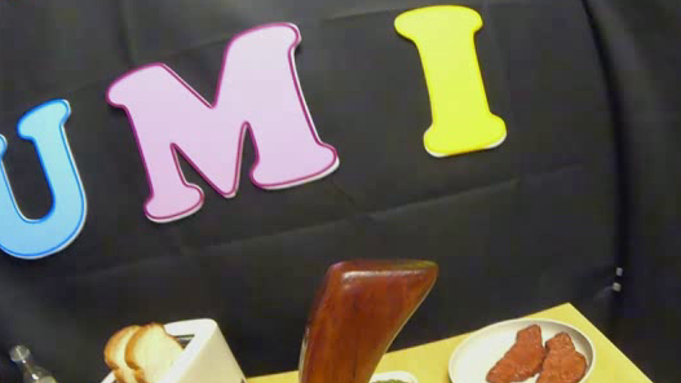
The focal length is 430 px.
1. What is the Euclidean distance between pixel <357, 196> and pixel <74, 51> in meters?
0.635
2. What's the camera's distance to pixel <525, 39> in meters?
0.692
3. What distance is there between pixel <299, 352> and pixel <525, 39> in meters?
0.821
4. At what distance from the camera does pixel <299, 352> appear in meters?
0.755
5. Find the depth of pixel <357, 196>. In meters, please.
0.718
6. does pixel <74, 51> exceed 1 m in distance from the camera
Nope
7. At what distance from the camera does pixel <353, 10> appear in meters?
0.668
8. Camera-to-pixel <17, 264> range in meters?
0.680
